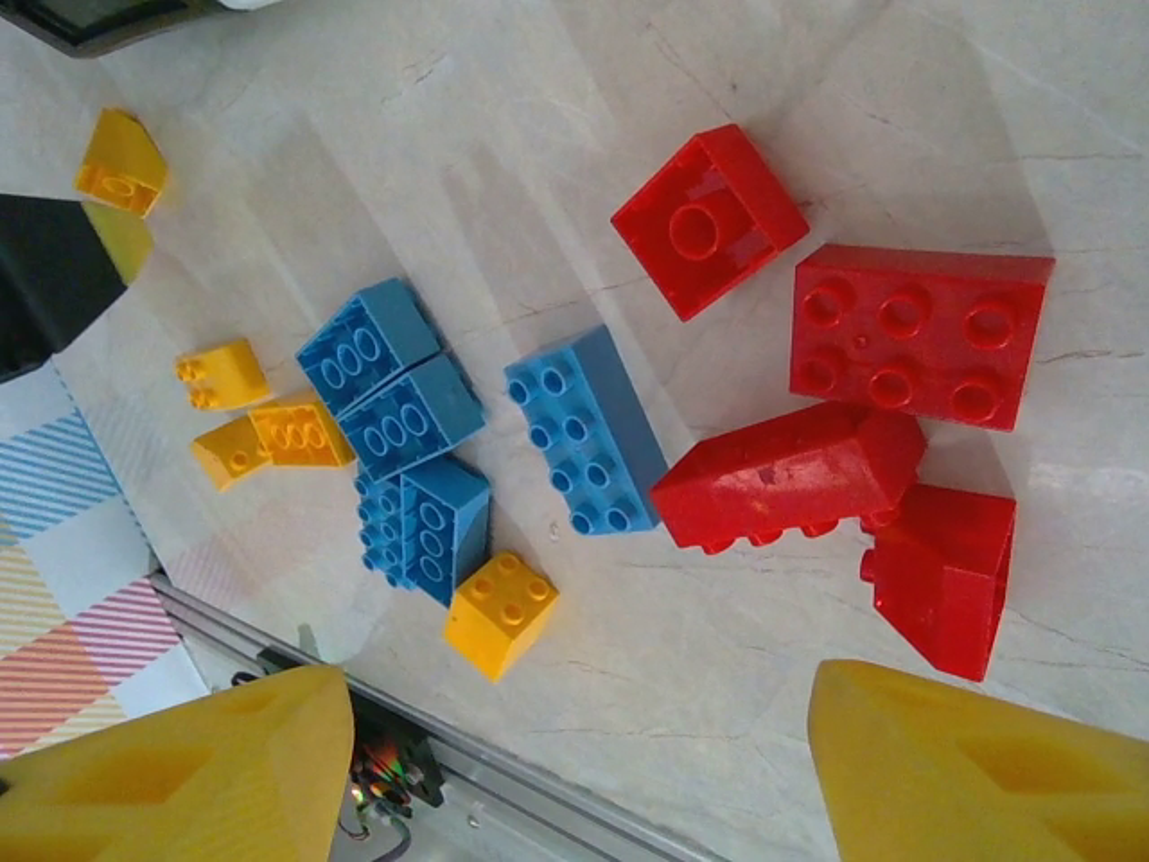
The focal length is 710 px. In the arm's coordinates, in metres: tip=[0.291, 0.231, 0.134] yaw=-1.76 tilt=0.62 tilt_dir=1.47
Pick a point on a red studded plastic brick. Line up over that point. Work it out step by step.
Red studded plastic brick: at (923, 333)
Going straight down, the gripper lands at: (827, 409)
Gap right in the picture ~ 0.016 m
Gap up in the picture ~ 0.022 m
Picture right, in the arm's axes = (cos(yaw), sin(yaw)) = (cos(-1.76), sin(-1.76)) = (-0.188, -0.982)
Picture up, in the arm's axes = (-sin(yaw), cos(yaw)) = (0.982, -0.188)
Move = gap right * picture right + gap up * picture up = 0.016 * (-0.188, -0.982) + 0.022 * (0.982, -0.188) = (0.019, -0.020) m
Goal = tip + move = (0.291, 0.231) + (0.019, -0.020) = (0.310, 0.211) m
Distance to move = sqrt(0.019**2 + (-0.020)**2) = 0.028 m
Lined up before the move (within 0.02 m)? 0.028 >= 0.02, so no
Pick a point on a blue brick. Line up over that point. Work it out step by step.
Blue brick: at (571, 390)
Going straight down, the gripper lands at: (827, 409)
Gap right in the picture ~ -0.075 m
Gap up in the picture ~ -0.016 m, after correcting for the viewing angle (in raw pixels, the point is above the landing spot)
Picture right, in the arm's axes = (cos(yaw), sin(yaw)) = (cos(-1.76), sin(-1.76)) = (-0.188, -0.982)
Picture up, in the arm's axes = (-sin(yaw), cos(yaw)) = (0.982, -0.188)
Move = gap right * picture right + gap up * picture up = -0.075 * (-0.188, -0.982) + (-0.016) * (0.982, -0.188) = (-0.002, 0.077) m
Goal = tip + move = (0.291, 0.231) + (-0.002, 0.077) = (0.289, 0.308) m
Distance to move = sqrt((-0.002)**2 + 0.077**2) = 0.077 m
Lined up before the move (within 0.02 m)? 0.077 >= 0.02, so no
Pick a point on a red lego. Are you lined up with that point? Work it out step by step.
Red lego: at (711, 216)
Going straight down, the gripper lands at: (827, 409)
Gap right in the picture ~ -0.032 m
Gap up in the picture ~ 0.041 m
Picture right, in the arm's axes = (cos(yaw), sin(yaw)) = (cos(-1.76), sin(-1.76)) = (-0.188, -0.982)
Picture up, in the arm's axes = (-sin(yaw), cos(yaw)) = (0.982, -0.188)
Move = gap right * picture right + gap up * picture up = -0.032 * (-0.188, -0.982) + 0.041 * (0.982, -0.188) = (0.046, 0.024) m
Goal = tip + move = (0.291, 0.231) + (0.046, 0.024) = (0.337, 0.255) m
Distance to move = sqrt(0.046**2 + 0.024**2) = 0.052 m
Lined up (within 0.02 m)? 0.052 >= 0.02, so no
